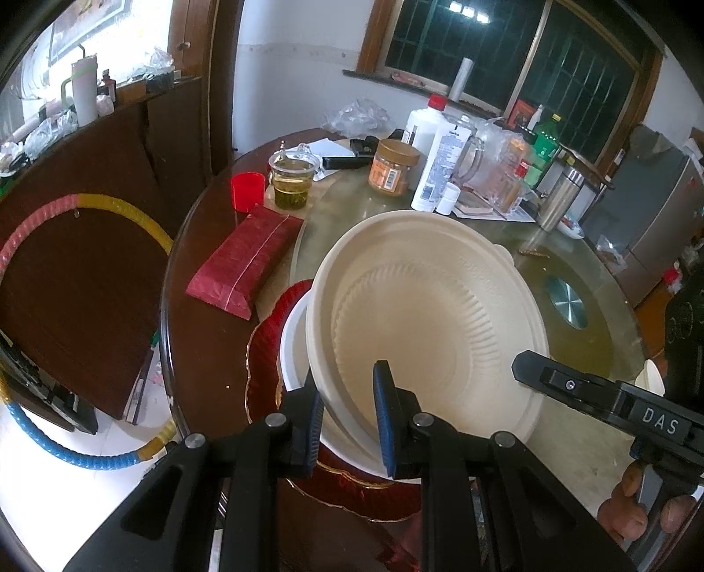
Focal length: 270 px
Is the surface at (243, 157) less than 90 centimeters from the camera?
yep
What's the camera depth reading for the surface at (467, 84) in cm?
115.0
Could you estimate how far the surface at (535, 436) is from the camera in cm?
24.2
